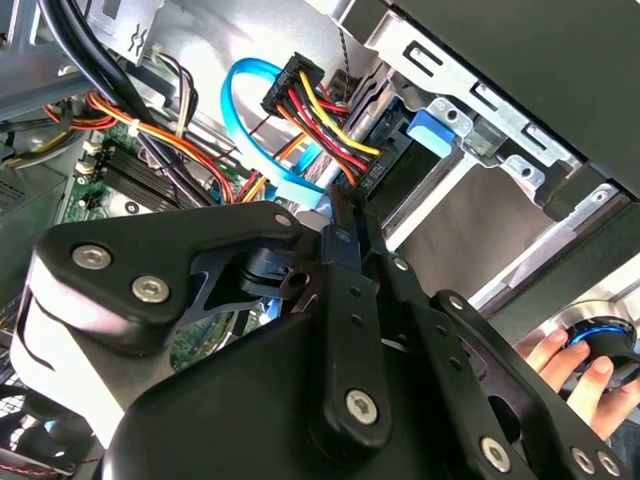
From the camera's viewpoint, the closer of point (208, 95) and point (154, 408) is point (154, 408).
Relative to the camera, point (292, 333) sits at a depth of eight centimetres.
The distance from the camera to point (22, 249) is thirty-three centimetres.
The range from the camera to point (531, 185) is fifteen centimetres.
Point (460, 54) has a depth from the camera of eleven centimetres.
